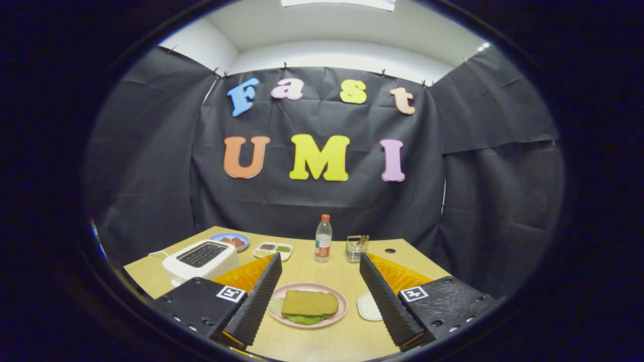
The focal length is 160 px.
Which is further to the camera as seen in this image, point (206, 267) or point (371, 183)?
point (371, 183)

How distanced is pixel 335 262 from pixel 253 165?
30.49 inches

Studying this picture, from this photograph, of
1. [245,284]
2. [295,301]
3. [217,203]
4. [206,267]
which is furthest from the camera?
[217,203]

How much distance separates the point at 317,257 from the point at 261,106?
1.09 m

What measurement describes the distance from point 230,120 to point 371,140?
978 millimetres

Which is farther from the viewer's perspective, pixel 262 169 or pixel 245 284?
pixel 262 169

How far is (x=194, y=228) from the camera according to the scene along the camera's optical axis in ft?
2.67

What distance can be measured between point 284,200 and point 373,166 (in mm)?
592

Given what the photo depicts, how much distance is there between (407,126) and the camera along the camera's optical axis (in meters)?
0.94

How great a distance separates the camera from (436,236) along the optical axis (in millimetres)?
883

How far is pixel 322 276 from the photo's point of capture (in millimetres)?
489

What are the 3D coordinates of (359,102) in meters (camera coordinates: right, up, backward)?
(0.222, 0.637, -0.949)

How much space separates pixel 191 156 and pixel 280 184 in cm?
70.3

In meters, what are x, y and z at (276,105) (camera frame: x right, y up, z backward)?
(-0.338, 0.613, -0.928)

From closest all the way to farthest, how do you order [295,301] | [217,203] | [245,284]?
[245,284], [295,301], [217,203]

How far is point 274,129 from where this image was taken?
93.6cm

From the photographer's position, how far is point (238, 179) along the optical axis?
90.6cm

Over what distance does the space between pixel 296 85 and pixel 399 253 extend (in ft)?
4.39

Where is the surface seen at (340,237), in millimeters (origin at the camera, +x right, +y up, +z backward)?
(89, -376, -967)

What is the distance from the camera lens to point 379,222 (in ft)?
3.24

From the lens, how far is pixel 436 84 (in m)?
0.81

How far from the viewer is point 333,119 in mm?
954
